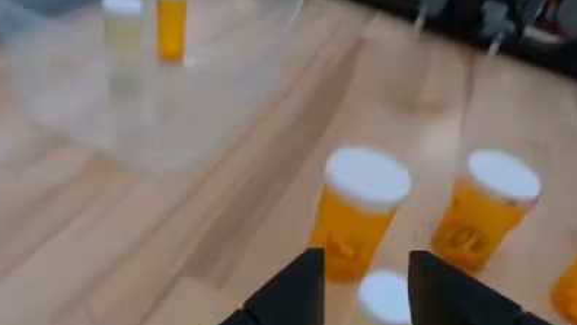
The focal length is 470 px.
What's nearer the camera in this picture, point (328, 314) or point (452, 45)? -> point (328, 314)
For the log: distance between point (328, 314) and point (230, 12)? (in centimeters) Round it. Leave out the unit. -> 42
How far away from the viewer does point (79, 299) sit? (in centimeters) Round it. Leave out the unit. -> 23
what's the real distance point (354, 257) to point (452, 45)
(in centimeters) Round it. Leave out the unit. -> 50
Compare the depth of point (354, 257) and point (576, 76); which is closer to the camera? -> point (354, 257)
Which of point (230, 12) or point (366, 235) is the shorter distance from the camera? -> point (366, 235)
